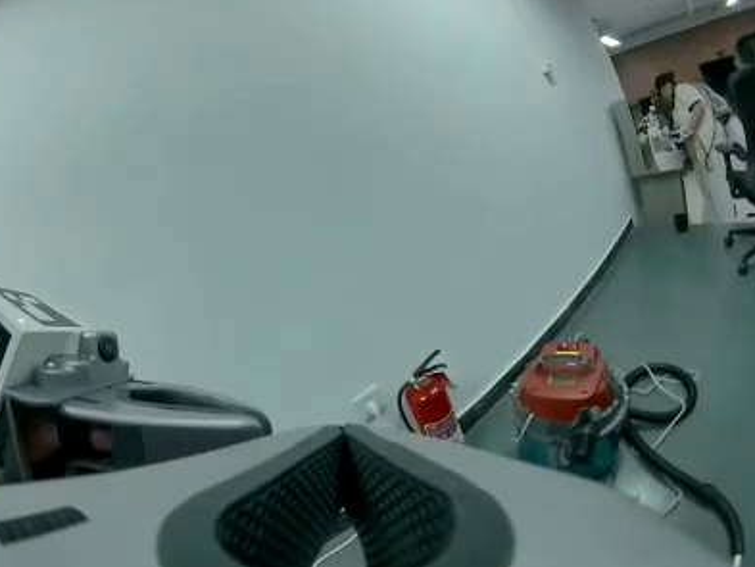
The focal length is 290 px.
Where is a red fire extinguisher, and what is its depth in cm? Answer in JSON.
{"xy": [425, 393], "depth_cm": 81.2}
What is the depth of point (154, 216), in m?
0.622
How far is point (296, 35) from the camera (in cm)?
71.5
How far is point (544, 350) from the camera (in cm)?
69.4
